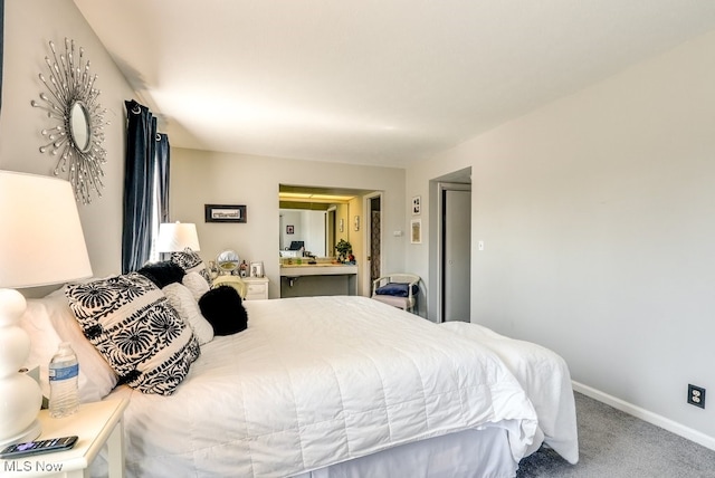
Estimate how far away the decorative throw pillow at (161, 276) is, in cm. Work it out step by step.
Edges: (136, 271), (186, 273)
Physical size ~ 27.9 cm
Apparent size = sqrt((186 - 136)**2 + (273 - 271)**2) = 50 px
Focal length ~ 340 px
Distance from the camera = focal length * physical size / apparent size = 340 * 27.9 / 50 = 189.7 cm
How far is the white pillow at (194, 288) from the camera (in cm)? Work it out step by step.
Edges: (187, 273), (204, 294)
Physical size ~ 17.4 cm
Apparent size = sqrt((204 - 187)**2 + (294 - 273)**2) = 27 px
Distance from the camera = focal length * physical size / apparent size = 340 * 17.4 / 27 = 219.1 cm
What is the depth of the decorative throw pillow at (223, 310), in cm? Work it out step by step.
Edges: (214, 287), (232, 334)
Physical size ~ 29.4 cm
Apparent size = sqrt((232 - 214)**2 + (334 - 287)**2) = 50 px
Distance from the camera = focal length * physical size / apparent size = 340 * 29.4 / 50 = 199.9 cm
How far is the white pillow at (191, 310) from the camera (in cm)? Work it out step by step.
Edges: (170, 284), (211, 340)
Physical size ~ 36.0 cm
Apparent size = sqrt((211 - 170)**2 + (340 - 284)**2) = 69 px
Distance from the camera = focal length * physical size / apparent size = 340 * 36.0 / 69 = 177.4 cm
